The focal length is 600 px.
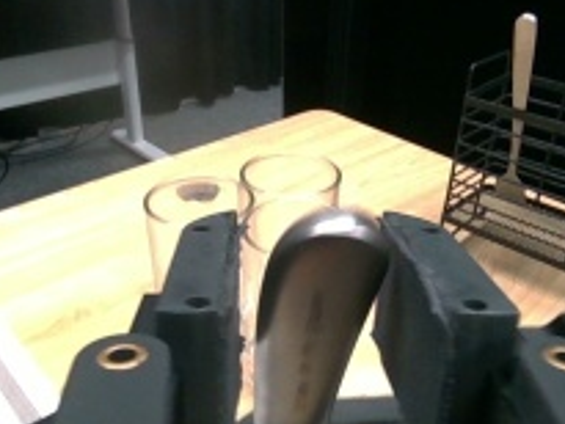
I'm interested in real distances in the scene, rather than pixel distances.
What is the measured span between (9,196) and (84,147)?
398 mm

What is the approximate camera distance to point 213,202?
36.1cm

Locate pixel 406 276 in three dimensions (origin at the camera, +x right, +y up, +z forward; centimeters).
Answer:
(1.7, -0.9, 8.4)

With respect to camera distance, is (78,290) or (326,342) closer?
(326,342)

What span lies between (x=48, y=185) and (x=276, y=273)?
191.4cm

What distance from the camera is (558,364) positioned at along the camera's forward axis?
6.7 centimetres

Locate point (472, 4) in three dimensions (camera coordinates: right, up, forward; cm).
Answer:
(42.8, 47.0, 138.6)

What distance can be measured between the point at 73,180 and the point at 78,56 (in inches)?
15.73

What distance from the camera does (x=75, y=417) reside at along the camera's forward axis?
0.06 m

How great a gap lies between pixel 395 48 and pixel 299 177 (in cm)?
129.9

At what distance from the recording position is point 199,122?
2324mm

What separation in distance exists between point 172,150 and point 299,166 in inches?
69.16

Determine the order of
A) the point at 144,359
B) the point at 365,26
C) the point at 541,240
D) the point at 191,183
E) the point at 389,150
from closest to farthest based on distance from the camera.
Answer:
the point at 144,359 → the point at 191,183 → the point at 541,240 → the point at 389,150 → the point at 365,26

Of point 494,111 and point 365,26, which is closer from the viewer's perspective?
point 494,111

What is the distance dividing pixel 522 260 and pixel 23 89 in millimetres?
1715

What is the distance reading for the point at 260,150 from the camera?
65.6 centimetres

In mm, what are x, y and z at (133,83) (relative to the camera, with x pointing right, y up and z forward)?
(-500, 428, 1987)

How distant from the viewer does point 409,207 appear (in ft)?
1.84

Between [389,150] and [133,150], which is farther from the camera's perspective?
[133,150]

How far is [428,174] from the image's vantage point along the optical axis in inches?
24.39

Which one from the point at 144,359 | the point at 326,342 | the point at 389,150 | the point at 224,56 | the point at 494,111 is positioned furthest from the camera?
the point at 224,56

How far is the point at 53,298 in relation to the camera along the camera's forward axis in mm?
428

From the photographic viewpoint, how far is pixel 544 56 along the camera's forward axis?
128.5 centimetres
